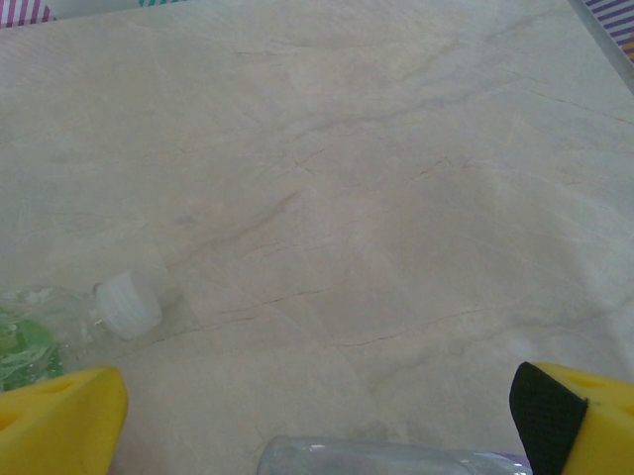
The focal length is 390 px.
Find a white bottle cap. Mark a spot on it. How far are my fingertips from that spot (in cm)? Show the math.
Where the fingertips would meet: at (318, 385), depth: about 9.3 cm
White bottle cap: at (126, 301), depth: about 18.4 cm
Ahead = object depth - fingertip depth = 18.4 - 9.3 = 9.1 cm
Right of the fingertips: about -9.0 cm
Down from the fingertips: about -0.5 cm
Straight-line distance = sqrt(ahead^2 + right^2 + down^2) = sqrt(9.1^2 + (-9.0)^2 + (-0.5)^2) = 12.8 cm
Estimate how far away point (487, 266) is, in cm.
21.9
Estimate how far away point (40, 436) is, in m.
0.065
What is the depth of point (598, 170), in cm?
24.1
